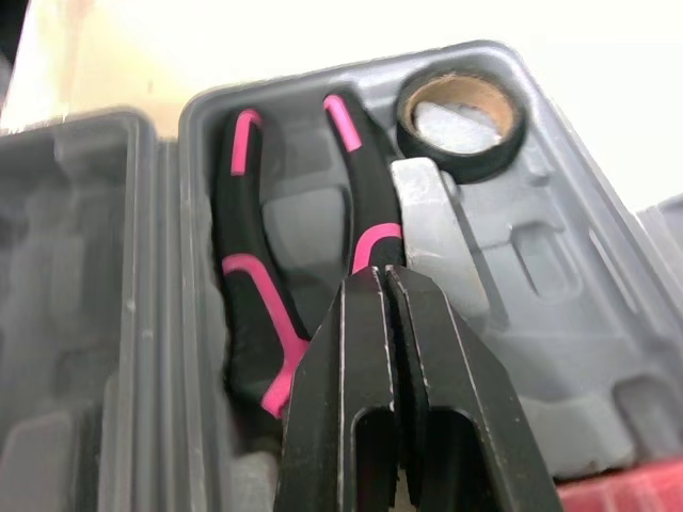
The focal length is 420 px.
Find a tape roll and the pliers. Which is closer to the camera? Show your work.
Tape roll: pixel (461, 118), depth ≈ 13.5 cm
Pliers: pixel (250, 308), depth ≈ 10.6 cm
Comparison: 10.6 < 13.5
Closer to the camera: pliers
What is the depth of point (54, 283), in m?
0.119
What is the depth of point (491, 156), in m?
0.124
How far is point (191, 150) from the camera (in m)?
0.132
